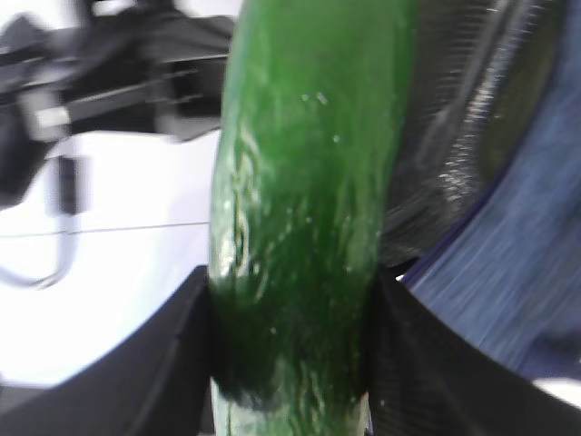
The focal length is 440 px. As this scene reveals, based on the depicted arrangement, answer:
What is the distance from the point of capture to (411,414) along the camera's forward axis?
0.077m

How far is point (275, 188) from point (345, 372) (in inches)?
1.68

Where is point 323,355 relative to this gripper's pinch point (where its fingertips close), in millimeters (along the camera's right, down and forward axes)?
(8, 6, -29)

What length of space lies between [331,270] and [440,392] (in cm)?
3.1

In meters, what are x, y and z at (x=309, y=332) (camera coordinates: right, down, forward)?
(0.003, 0.027, 0.091)

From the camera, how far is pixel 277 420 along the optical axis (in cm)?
9.6

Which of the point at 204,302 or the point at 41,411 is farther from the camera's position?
the point at 204,302

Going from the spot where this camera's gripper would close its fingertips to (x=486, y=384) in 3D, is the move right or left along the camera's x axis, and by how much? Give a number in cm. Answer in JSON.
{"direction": "right", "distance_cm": 3.0}

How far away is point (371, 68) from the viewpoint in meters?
0.082

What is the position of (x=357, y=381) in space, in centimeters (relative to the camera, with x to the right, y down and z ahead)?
(1.4, 4.0, 9.9)

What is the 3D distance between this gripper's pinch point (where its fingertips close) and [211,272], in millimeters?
31

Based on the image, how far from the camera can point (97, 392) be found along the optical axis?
6.5 centimetres

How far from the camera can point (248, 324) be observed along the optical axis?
0.092m

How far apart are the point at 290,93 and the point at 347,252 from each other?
3.3 cm

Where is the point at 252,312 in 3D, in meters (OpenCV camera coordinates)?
(-0.008, 0.023, 0.091)

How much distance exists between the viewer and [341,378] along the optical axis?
95mm

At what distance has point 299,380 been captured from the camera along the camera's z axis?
93mm

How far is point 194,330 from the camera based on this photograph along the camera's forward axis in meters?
0.090

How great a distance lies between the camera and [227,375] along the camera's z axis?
99mm

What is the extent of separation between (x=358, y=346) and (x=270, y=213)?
0.036m

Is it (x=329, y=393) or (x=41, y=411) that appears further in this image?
(x=329, y=393)

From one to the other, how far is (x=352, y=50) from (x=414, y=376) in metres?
0.058

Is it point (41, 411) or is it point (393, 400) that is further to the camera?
point (393, 400)
